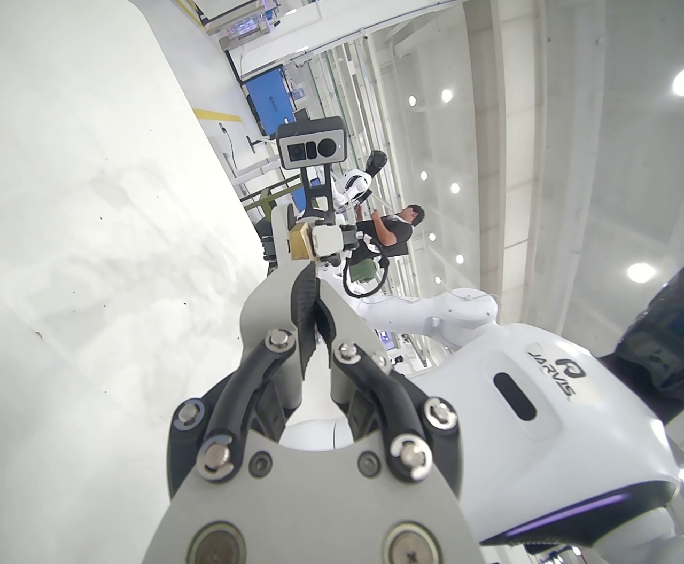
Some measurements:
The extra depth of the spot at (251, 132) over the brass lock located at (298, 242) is 4.34 metres.
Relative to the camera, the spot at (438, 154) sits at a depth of 4.52 metres.
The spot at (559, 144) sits 2.73 metres from the camera.
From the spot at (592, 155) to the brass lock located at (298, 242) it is 3.81 metres.
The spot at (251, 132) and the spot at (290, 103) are 1.08 metres apart.
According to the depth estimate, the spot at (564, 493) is 0.25 metres from the camera.
